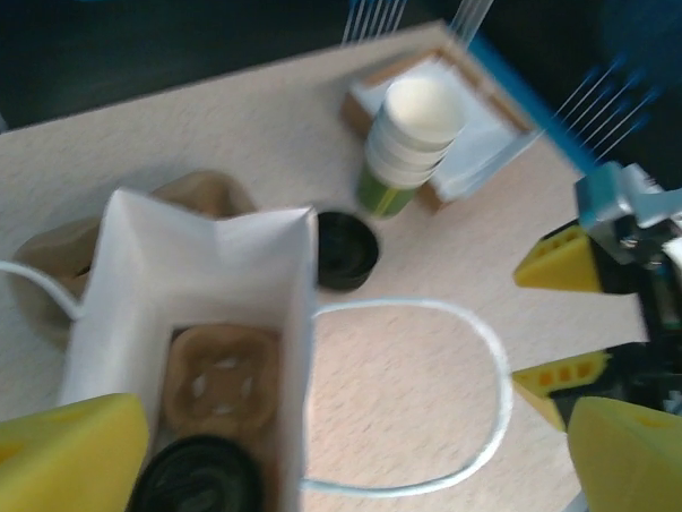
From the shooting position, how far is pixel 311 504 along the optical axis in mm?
419

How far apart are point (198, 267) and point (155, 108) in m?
0.393

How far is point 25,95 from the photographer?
1.675 ft

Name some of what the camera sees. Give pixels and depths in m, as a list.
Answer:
- brown cup carrier (219,391): 0.440 m
- takeout coffee (197,489): 0.307 m
- paper bag (203,257): 0.283 m

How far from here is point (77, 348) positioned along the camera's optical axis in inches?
7.92

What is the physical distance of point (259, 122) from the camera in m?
0.623

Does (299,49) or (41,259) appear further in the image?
(299,49)

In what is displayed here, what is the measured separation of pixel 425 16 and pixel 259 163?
1.510 ft

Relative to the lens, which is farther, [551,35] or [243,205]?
[551,35]

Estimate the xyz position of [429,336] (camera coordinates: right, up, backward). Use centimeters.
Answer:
(10.6, -9.7, -52.8)

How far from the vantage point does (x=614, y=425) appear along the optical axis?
7.6cm

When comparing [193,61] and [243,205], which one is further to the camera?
[193,61]

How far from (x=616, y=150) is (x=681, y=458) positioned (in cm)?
80.7

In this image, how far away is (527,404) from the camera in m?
0.514

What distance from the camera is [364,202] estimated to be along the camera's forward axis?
0.564 metres

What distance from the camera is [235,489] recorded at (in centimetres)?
31.3

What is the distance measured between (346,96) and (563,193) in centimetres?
37.9

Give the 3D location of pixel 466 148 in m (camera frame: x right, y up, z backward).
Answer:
(0.178, 0.151, -0.620)
